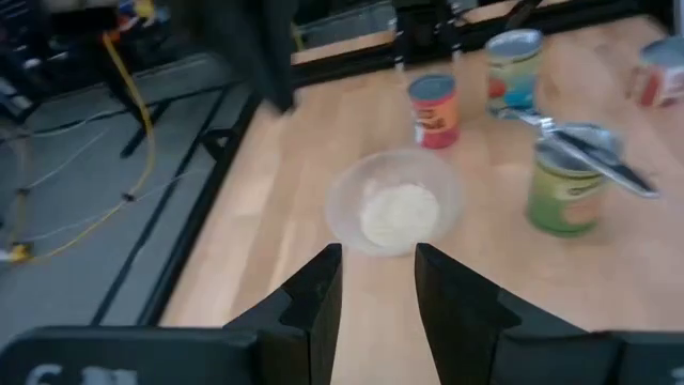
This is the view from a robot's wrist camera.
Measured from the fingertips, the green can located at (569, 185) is 276 millimeters away.
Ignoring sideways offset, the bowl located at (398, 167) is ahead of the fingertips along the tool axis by 344 millimeters.
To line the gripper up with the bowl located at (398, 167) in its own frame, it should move 58 millimeters right and 64 millimeters down.
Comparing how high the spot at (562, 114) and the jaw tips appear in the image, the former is higher.
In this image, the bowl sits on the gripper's right.
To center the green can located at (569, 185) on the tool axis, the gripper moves 190 millimeters right and 41 millimeters down.
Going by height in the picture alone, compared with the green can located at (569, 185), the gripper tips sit lower.
